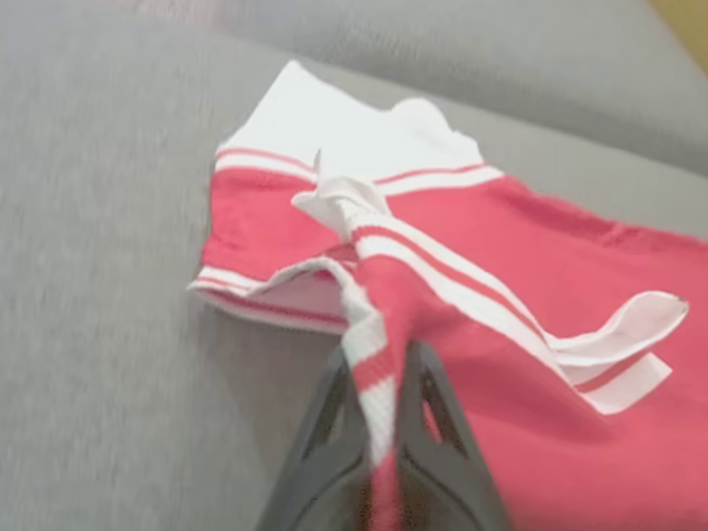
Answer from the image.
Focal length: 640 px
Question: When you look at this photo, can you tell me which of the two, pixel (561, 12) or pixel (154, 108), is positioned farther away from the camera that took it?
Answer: pixel (561, 12)

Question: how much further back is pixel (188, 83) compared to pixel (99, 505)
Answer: ~157 mm

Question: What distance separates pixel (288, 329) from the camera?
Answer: ~240 mm

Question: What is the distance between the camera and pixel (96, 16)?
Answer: ~360 mm

